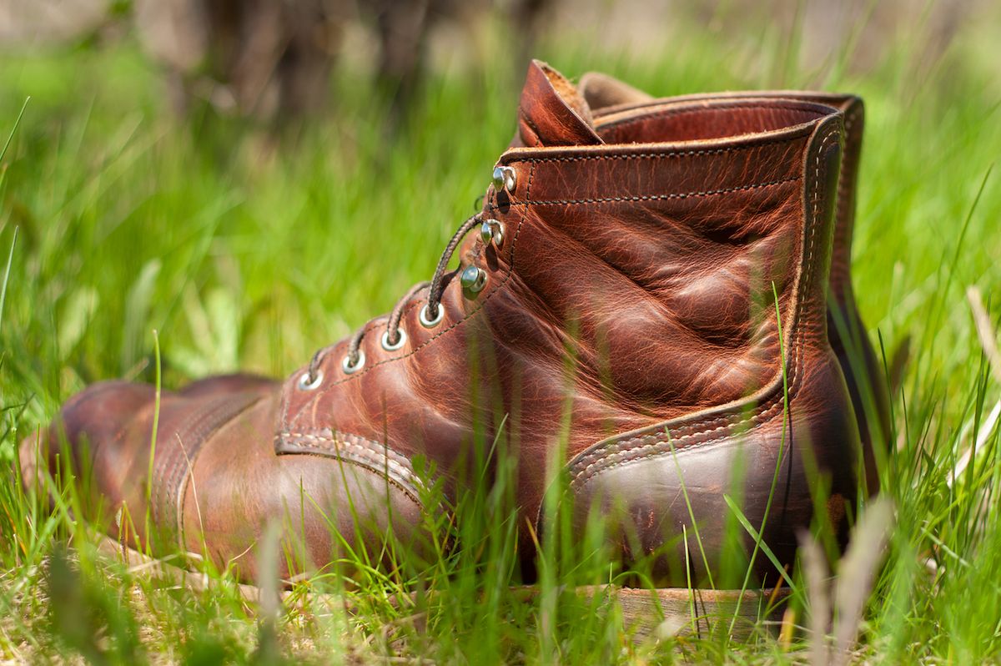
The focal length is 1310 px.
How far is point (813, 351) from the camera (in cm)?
46.0
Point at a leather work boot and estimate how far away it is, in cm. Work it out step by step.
Location: (555, 344)
Edge pixels: (27, 476), (826, 265)
Size in the image = √((826 − 27)² + (476 − 265)²) = 826 px
Real size ≈ 29.2 cm
Distance = focal length × real size ÷ size in the image = 1310 × 29.2 ÷ 826 = 46.3 cm
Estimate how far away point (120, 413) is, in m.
0.54
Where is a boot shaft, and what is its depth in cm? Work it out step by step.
Location: (675, 247)
Edge pixels: (491, 331), (837, 175)
Size in the image = √((837 − 491)² + (331 − 175)²) = 380 px
Real size ≈ 13.2 cm
Distance = focal length × real size ÷ size in the image = 1310 × 13.2 ÷ 380 = 45.5 cm
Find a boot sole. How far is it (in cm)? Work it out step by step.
Location: (627, 600)
Edge pixels: (102, 555), (787, 615)
Size in the image = √((787 − 102)² + (615 − 555)²) = 688 px
Real size ≈ 23.6 cm
Distance = focal length × real size ÷ size in the image = 1310 × 23.6 ÷ 688 = 44.9 cm
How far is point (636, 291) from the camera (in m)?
0.46
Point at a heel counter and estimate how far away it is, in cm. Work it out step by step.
Location: (727, 481)
Edge pixels: (575, 532), (856, 440)
Size in the image = √((856 − 575)² + (532 − 440)²) = 296 px
Real size ≈ 10.2 cm
Distance = focal length × real size ÷ size in the image = 1310 × 10.2 ÷ 296 = 45.1 cm
